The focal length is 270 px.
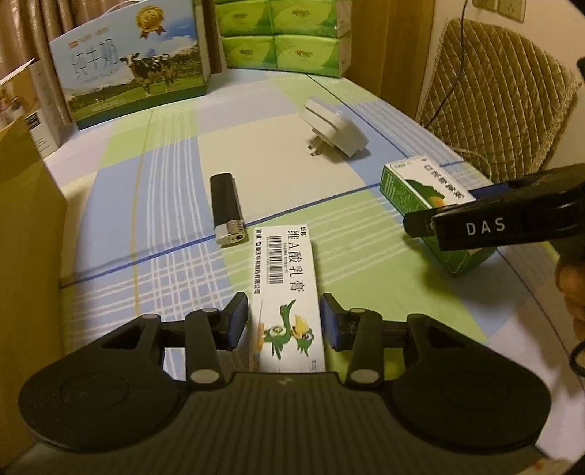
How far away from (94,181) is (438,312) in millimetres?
389

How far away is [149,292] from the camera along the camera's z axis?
18.6 cm

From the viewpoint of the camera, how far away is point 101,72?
13.07 inches

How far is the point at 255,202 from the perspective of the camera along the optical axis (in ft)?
0.798

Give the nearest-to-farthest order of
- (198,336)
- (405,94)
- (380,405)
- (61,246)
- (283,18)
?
(380,405) → (198,336) → (61,246) → (283,18) → (405,94)

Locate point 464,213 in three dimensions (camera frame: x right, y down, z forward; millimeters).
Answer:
(87, -9, 112)

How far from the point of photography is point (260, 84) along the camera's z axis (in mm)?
444

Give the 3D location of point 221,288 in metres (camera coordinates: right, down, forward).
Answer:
(-0.045, 0.040, 0.189)

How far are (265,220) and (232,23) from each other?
0.479 metres

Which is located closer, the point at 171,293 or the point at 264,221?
the point at 171,293

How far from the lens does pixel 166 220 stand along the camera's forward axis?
23.3 cm

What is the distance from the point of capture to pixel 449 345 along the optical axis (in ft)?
0.231

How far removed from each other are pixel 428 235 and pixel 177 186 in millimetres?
234

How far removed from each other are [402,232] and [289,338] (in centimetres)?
14.0

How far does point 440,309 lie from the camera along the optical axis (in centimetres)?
16.8

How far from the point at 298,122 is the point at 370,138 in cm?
9.7

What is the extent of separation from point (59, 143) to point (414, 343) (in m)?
0.578

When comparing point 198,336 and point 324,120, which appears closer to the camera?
point 198,336

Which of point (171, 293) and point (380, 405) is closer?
point (380, 405)

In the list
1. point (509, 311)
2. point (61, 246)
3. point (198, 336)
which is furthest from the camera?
point (61, 246)

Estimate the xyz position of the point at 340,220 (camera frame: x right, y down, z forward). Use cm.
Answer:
(4.7, -1.0, 22.7)

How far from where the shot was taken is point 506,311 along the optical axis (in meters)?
0.158

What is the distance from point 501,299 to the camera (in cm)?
16.6
